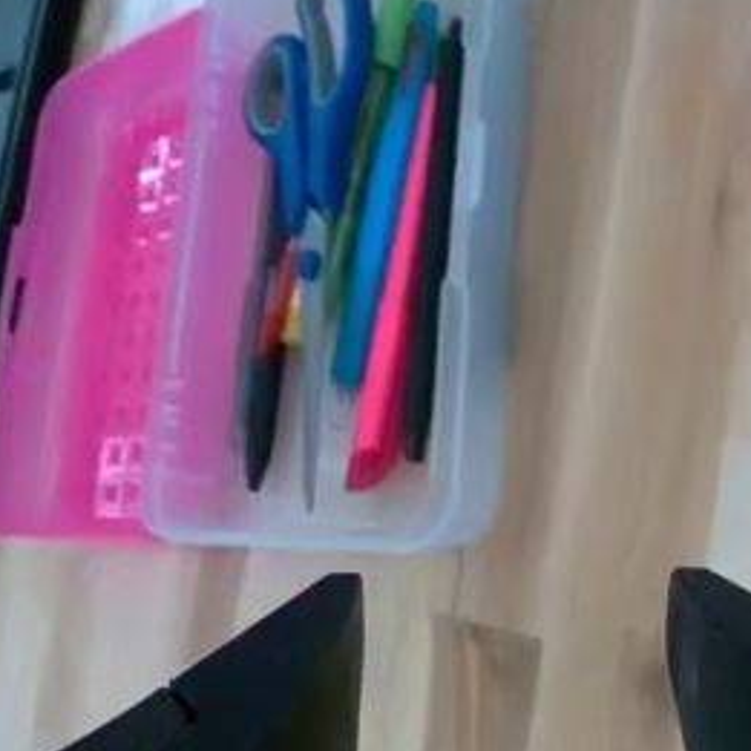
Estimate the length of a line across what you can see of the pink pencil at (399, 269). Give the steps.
Actual size ≈ 12.8 cm
Opposite edges: (371, 487), (423, 97)
Apparent size = √((423 - 371)² + (487 - 97)²) = 393 px
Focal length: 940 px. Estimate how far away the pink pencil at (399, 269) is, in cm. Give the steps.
Distance = focal length × actual size / apparent size = 940 × 12.8 / 393 = 30.6 cm
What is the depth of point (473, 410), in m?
0.259
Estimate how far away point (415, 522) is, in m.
0.289
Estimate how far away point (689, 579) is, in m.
0.103
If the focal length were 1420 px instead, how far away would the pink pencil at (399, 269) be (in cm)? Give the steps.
Distance = focal length × actual size / apparent size = 1420 × 12.8 / 393 = 46.2 cm
